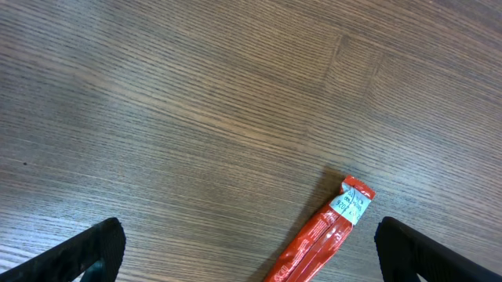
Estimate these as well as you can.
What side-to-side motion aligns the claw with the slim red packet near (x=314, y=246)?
2 inches to the right

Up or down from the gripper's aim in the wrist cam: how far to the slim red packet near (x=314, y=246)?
3 inches down

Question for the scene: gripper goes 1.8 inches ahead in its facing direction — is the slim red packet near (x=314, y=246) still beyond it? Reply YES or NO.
YES

